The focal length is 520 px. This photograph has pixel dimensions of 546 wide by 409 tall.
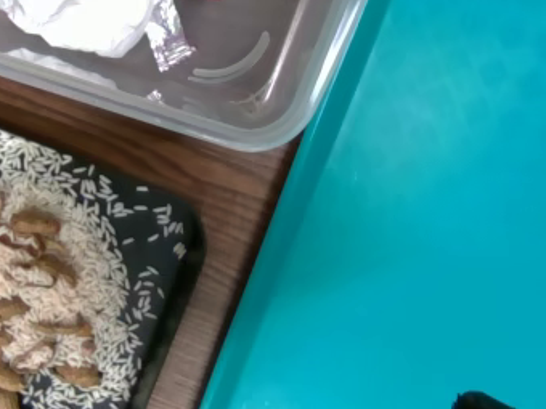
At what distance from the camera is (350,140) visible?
0.262 meters

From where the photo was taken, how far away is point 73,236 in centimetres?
25.9

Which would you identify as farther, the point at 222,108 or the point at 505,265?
the point at 505,265

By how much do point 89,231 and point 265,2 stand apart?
141mm

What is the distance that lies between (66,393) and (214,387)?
0.278 ft

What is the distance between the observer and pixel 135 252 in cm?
26.5

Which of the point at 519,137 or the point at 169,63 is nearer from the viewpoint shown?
the point at 169,63

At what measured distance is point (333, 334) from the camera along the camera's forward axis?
0.918 feet

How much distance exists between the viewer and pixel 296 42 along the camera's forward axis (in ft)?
0.819

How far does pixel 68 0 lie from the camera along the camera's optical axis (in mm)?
202

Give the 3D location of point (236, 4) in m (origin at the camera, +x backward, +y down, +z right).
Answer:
(-0.245, -0.093, -0.017)

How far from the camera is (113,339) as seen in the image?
0.272 m

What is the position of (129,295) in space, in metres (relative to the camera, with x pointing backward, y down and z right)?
(-0.269, 0.049, -0.077)

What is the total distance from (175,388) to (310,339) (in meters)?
0.081

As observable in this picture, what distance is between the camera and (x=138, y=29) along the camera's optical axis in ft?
0.722

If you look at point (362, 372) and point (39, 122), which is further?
point (362, 372)

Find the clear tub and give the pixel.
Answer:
(267, 90)

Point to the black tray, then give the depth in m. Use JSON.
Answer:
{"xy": [167, 337], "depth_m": 0.275}

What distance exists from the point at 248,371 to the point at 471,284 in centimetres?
12.4
